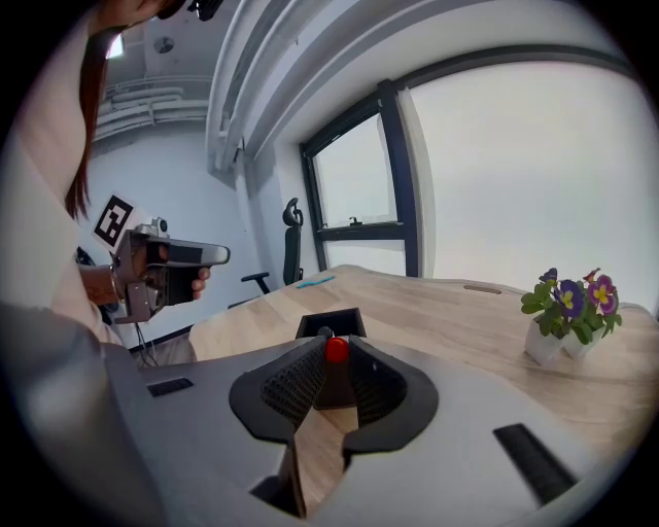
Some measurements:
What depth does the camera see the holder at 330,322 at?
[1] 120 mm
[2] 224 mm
[2]
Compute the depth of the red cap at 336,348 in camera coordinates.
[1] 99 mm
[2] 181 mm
[1]
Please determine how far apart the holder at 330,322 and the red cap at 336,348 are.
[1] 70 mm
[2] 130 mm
[2]
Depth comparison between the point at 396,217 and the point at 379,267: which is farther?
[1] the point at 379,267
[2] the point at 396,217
[1]
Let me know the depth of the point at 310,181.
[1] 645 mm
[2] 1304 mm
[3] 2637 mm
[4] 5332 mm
[2]
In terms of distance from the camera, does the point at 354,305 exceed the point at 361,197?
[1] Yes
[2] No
[2]
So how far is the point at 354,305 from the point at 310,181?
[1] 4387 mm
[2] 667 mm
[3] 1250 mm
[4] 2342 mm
[3]
